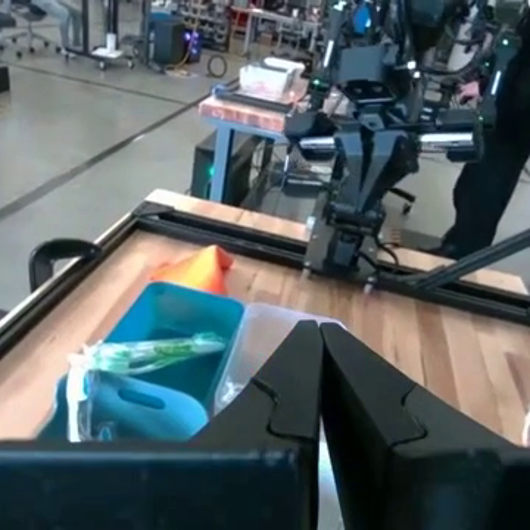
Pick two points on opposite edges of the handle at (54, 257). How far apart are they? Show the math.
Actual size ≈ 9.0 cm
Endpoints: (28, 272), (85, 241)
Size in the image = sqrt((85 - 28)^2 + (272 - 241)^2) = 65 px
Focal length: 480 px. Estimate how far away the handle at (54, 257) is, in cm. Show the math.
Depth = focal length * actual size / size in the image = 480 * 9.0 / 65 = 66.5 cm
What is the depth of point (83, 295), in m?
0.664
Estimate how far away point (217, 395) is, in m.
0.463
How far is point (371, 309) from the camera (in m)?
0.760
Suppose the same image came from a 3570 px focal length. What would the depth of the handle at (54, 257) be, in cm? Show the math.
Depth = focal length * actual size / size in the image = 3570 * 9.0 / 65 = 494.3 cm
